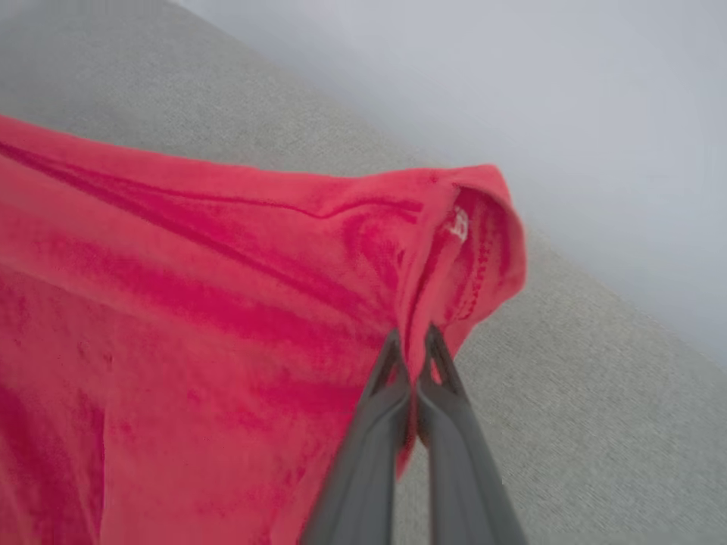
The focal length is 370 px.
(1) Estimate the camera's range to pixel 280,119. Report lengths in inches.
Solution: 14.0 inches
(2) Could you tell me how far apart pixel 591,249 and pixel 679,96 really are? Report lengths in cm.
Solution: 21.5 centimetres
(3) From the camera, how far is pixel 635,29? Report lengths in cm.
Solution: 24.9 centimetres
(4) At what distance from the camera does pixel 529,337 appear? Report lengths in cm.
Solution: 26.5 centimetres
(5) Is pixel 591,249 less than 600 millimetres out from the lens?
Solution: Yep
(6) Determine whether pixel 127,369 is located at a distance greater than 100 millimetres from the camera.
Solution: Yep
